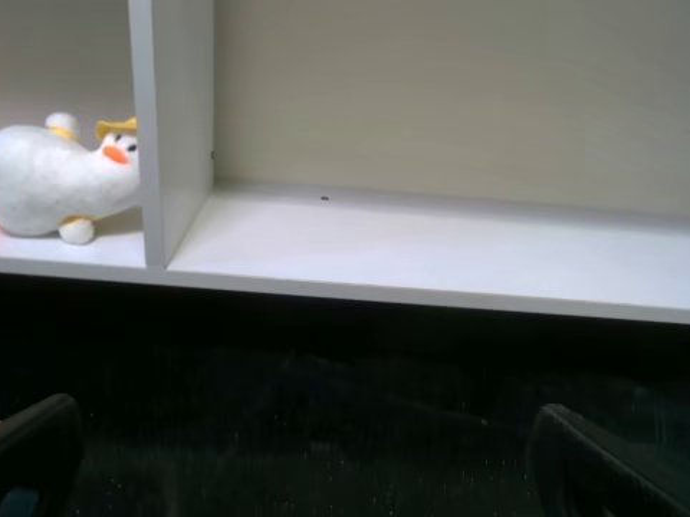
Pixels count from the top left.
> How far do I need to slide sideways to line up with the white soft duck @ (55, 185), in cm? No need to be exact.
21 to the left
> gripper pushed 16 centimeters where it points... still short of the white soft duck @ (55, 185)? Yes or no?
Yes.
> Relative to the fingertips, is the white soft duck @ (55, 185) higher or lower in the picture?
Higher.
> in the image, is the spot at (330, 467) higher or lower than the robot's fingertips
Lower.
